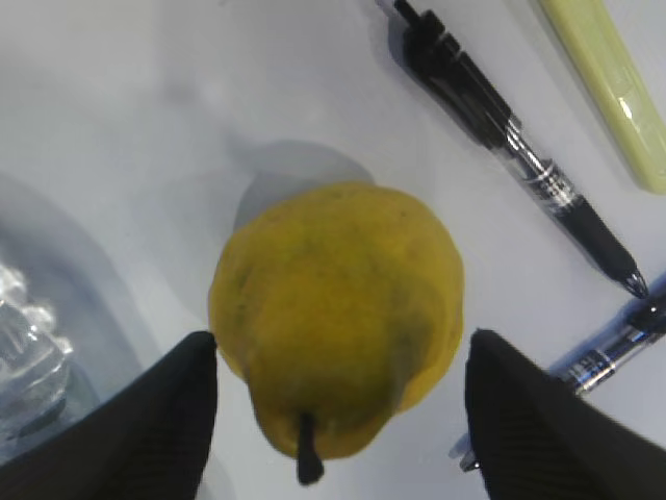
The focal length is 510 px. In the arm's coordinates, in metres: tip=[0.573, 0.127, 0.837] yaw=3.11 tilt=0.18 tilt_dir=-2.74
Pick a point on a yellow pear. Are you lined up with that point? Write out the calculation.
Yellow pear: at (336, 297)
Spot straight below the gripper: (343, 368)
Offset right in the picture ≈ -0.003 m
Offset up in the picture ≈ 0.021 m
Picture right, in the arm's axes = (cos(yaw), sin(yaw)) = (cos(3.11), sin(3.11)) = (-1.000, 0.032)
Picture up, in the arm's axes = (-sin(yaw), cos(yaw)) = (-0.032, -1.000)
Move = offset right × picture right + offset up × picture up = -0.003 × (-1.000, 0.032) + 0.021 × (-0.032, -1.000) = (0.002, -0.021) m
Target = tip + move = (0.573, 0.127) + (0.002, -0.021) = (0.575, 0.106) m
Length of the move = √(0.002² + (-0.021)²) = 0.021 m
Lined up (within 0.02 m)? 0.021 ≥ 0.02, so no
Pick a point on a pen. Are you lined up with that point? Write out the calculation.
Pen: at (643, 327)
Spot straight below the gripper: (343, 368)
Offset right in the picture ≈ 0.130 m
Offset up in the picture ≈ -0.028 m (measured parallel to the ground, though from here the point appears above the landing spot)
Picture right, in the arm's axes = (cos(yaw), sin(yaw)) = (cos(3.11), sin(3.11)) = (-1.000, 0.032)
Picture up, in the arm's axes = (-sin(yaw), cos(yaw)) = (-0.032, -1.000)
Move = offset right × picture right + offset up × picture up = 0.130 × (-1.000, 0.032) + (-0.028) × (-0.032, -1.000) = (-0.129, 0.032) m
Target = tip + move = (0.573, 0.127) + (-0.129, 0.032) = (0.444, 0.159) m
Length of the move = √((-0.129)² + 0.032²) = 0.133 m
Lined up (within 0.02 m)? 0.133 ≥ 0.02, so no
